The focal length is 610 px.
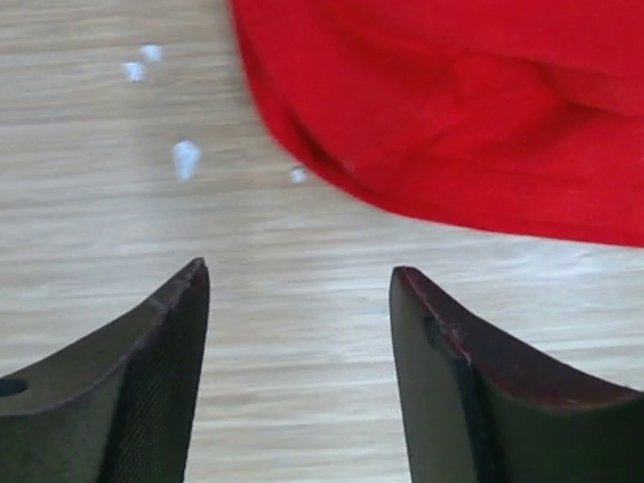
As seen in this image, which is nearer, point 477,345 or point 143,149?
point 477,345

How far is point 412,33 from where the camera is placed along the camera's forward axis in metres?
0.22

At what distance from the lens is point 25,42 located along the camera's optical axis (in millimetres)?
238

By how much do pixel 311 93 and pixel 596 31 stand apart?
108mm

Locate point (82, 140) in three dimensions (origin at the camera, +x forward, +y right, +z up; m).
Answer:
(0.248, -0.099, 0.042)

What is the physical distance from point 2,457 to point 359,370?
231 millimetres

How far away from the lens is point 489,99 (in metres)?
0.24

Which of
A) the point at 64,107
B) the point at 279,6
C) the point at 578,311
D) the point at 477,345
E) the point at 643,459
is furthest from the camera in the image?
the point at 578,311

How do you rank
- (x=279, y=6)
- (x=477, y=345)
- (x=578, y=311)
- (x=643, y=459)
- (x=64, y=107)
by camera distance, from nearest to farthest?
(x=643, y=459) < (x=477, y=345) < (x=279, y=6) < (x=64, y=107) < (x=578, y=311)

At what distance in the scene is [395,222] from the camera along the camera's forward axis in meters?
0.26

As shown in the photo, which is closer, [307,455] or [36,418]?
[36,418]

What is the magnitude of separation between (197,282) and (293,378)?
150 mm

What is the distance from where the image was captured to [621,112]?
0.23 meters

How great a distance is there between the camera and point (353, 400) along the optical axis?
0.28 m

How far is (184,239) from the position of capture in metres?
0.26

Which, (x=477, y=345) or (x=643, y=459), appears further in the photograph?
(x=477, y=345)

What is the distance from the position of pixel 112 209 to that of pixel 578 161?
0.20 meters

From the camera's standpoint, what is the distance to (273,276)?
26.2cm

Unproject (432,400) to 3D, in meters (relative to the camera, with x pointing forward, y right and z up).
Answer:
(0.103, 0.018, -0.026)

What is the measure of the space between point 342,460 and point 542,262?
12.6 centimetres

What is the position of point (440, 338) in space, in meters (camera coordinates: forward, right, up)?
(0.099, 0.019, -0.015)

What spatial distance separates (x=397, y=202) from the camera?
0.25 m

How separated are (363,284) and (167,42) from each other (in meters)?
0.13
